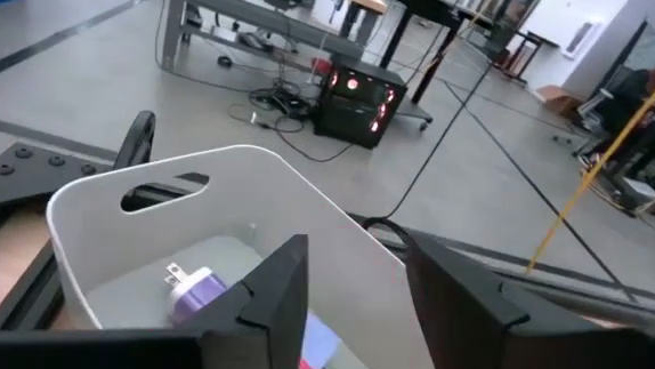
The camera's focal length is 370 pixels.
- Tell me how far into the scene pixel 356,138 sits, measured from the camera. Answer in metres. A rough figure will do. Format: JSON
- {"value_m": 2.5}
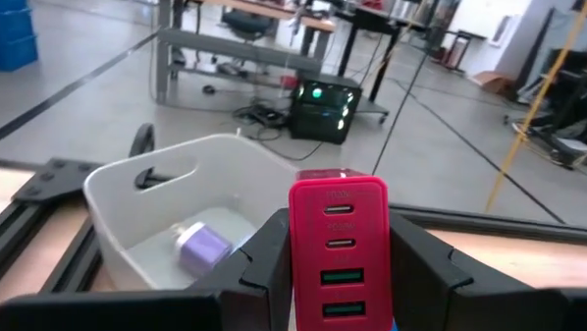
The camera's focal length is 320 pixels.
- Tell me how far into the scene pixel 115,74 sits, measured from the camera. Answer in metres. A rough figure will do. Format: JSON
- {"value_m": 2.7}
